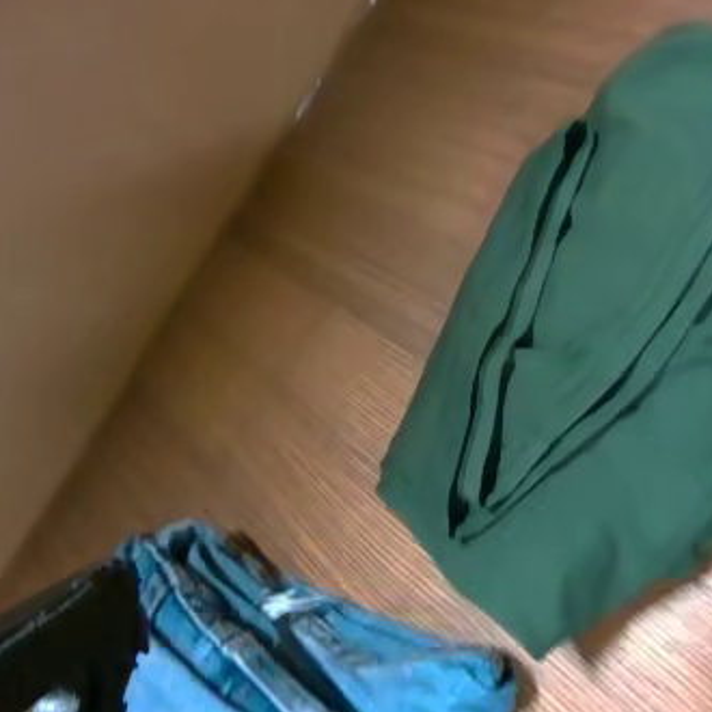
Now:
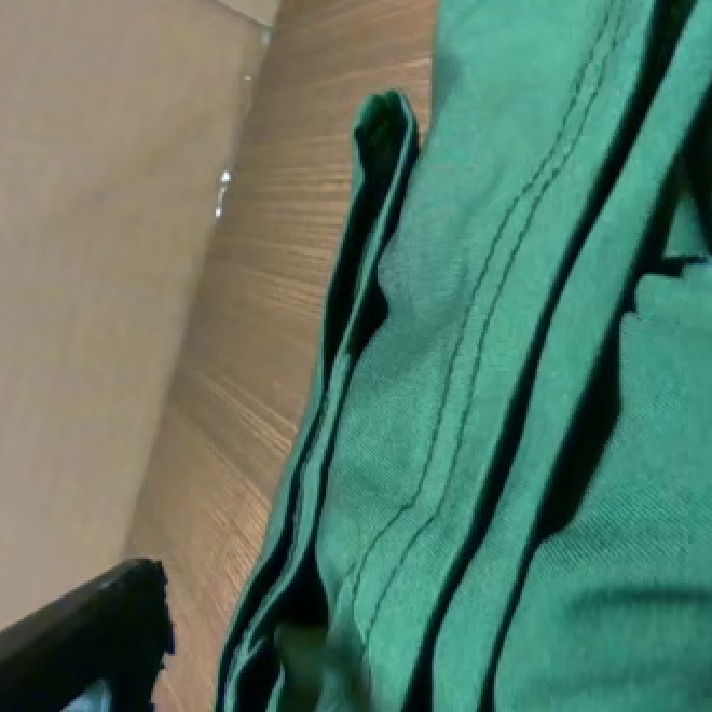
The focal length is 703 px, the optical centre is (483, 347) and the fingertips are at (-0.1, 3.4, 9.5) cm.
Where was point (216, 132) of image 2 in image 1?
[322, 51]
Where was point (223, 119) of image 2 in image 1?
[332, 35]
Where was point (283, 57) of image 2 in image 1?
[391, 19]
